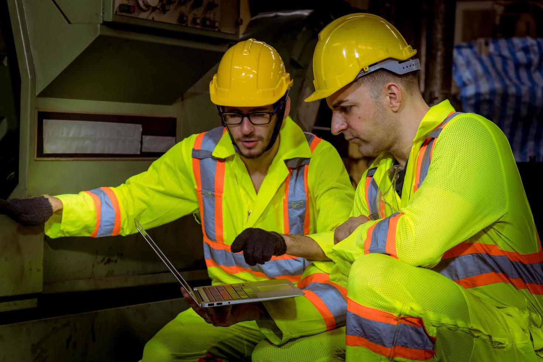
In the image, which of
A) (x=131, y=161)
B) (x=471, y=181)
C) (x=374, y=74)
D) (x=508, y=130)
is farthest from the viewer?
(x=508, y=130)

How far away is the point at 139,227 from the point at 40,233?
0.40 metres

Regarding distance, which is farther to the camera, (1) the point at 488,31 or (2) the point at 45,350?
(1) the point at 488,31

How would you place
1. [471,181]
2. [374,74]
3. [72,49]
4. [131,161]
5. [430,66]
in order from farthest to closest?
1. [430,66]
2. [131,161]
3. [72,49]
4. [374,74]
5. [471,181]

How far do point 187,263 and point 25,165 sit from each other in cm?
93

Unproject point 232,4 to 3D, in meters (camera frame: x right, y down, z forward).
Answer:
(-0.18, -0.79, 2.48)

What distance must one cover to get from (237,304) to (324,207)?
2.01 ft

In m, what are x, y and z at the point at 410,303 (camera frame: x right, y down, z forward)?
(0.37, 0.32, 1.46)

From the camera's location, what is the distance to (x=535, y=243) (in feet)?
5.54

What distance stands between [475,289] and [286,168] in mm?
892

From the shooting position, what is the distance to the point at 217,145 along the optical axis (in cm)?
230

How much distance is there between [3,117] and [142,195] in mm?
688

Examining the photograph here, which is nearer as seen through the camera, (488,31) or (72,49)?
(72,49)

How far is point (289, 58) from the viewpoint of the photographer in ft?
10.5

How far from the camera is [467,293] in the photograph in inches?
61.3

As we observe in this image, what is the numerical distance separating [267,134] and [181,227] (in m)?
0.82

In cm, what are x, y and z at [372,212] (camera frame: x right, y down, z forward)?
(37, 12, 202)

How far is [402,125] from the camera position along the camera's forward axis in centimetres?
183

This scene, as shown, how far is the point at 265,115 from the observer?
2221mm

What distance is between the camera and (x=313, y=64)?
1958mm

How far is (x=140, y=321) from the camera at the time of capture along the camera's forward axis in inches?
103

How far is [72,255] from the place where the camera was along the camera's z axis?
8.06 feet

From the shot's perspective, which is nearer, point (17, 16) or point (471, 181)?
point (471, 181)
